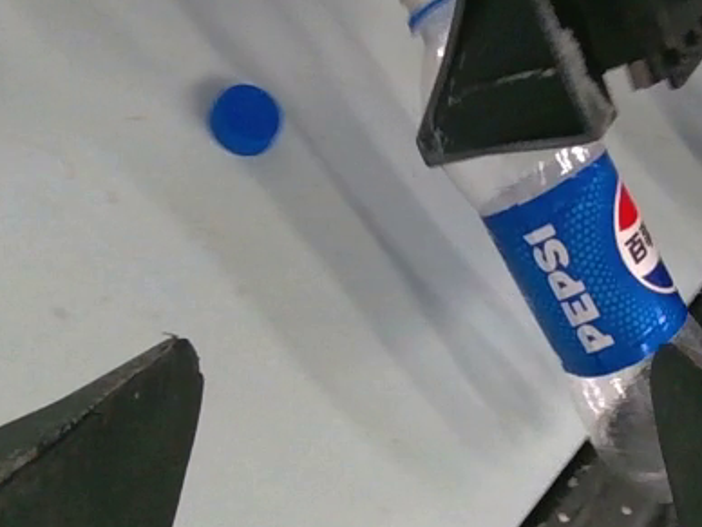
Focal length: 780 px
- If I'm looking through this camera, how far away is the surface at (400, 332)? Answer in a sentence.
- The surface at (400, 332) appears at a camera distance of 13.8 in.
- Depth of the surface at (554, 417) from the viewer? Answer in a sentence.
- The surface at (554, 417) appears at a camera distance of 14.5 in.
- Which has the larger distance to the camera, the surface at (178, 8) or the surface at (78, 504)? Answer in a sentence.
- Between the surface at (178, 8) and the surface at (78, 504), the one lying at greater depth is the surface at (178, 8).
